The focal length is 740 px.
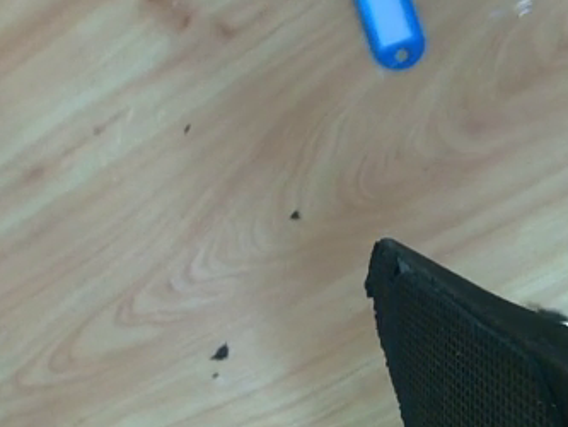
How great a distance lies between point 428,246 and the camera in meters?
0.343

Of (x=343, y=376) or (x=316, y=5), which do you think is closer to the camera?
(x=316, y=5)

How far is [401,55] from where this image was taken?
33.1cm

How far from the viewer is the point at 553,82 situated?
33.2 cm

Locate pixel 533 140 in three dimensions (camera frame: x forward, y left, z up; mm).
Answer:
(335, -104, 32)

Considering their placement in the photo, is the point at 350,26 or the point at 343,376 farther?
the point at 343,376

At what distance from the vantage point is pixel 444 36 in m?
0.331

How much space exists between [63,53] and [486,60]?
0.191 m

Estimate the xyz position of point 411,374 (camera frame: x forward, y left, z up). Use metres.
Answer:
(0.128, -0.020, -0.026)

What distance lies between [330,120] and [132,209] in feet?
0.330

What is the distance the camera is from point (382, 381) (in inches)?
13.86

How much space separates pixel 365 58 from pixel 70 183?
0.488 feet

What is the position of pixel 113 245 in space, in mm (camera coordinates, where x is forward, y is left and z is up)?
(348, 82, -15)

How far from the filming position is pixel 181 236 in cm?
34.6

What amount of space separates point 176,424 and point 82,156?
13.6 centimetres

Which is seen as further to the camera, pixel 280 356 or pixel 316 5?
pixel 280 356

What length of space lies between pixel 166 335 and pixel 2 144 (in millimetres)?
122

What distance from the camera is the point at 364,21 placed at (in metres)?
0.328

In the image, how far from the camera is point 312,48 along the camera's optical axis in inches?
13.11

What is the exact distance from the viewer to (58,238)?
0.349m

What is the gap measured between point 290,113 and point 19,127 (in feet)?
0.429
